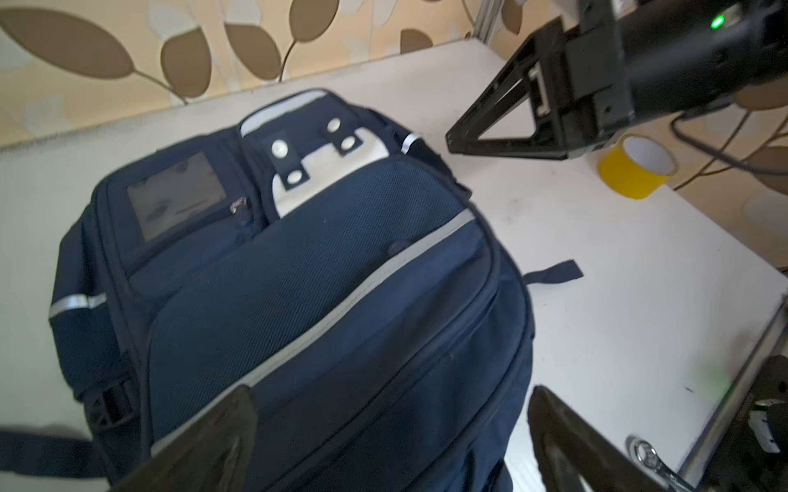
- If the backpack strap located at (x=562, y=272) tows the zipper located at (x=239, y=210) behind it, which way is the pair heading in the image, left or right?
= right
- To move the zipper located at (x=239, y=210) farther from the frame's centre, would a right or left pan of the camera help?
= right
- Is it true that the backpack strap located at (x=562, y=272) is anywhere but the left half of the image?
= yes
